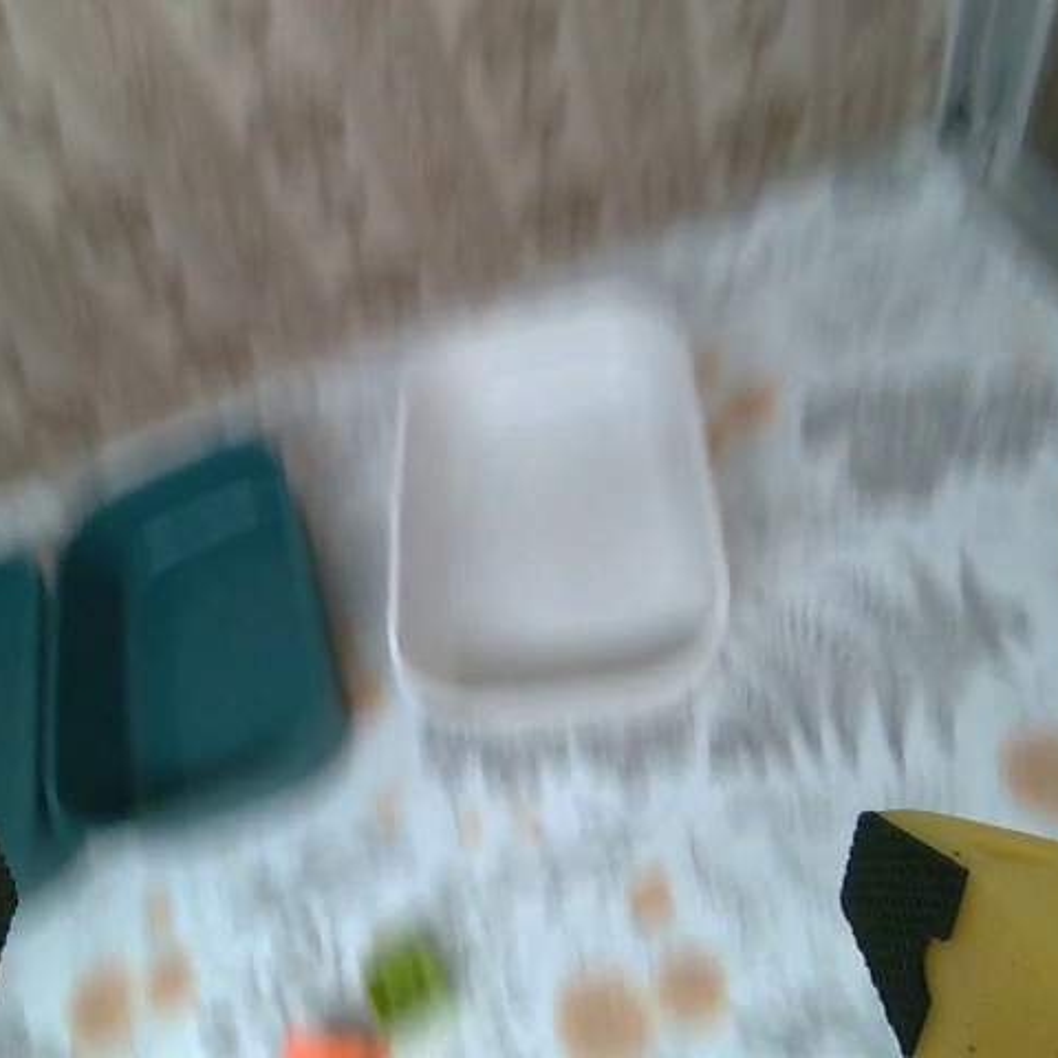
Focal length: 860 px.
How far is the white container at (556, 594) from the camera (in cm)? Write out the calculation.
Actual size ≈ 16.5 cm
Opposite edges: (391, 526), (713, 488)
Apparent size = √((713 - 391)² + (526 - 488)²) = 324 px
Depth = focal length × actual size / apparent size = 860 × 16.5 / 324 = 43.8 cm
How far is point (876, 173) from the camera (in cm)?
55.2
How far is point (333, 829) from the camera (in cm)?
45.1
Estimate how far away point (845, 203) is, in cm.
54.8
